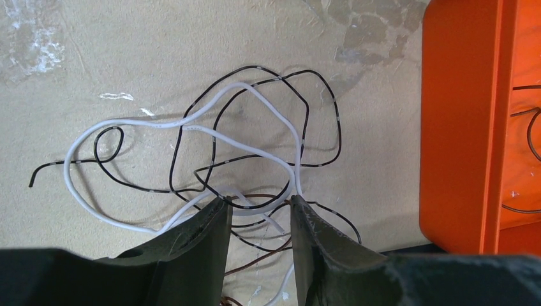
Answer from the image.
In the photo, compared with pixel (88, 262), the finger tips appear higher.
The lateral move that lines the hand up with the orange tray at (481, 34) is 11.6 centimetres to the right.
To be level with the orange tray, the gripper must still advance 6.0 centimetres.
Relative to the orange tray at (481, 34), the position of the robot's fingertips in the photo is lower.
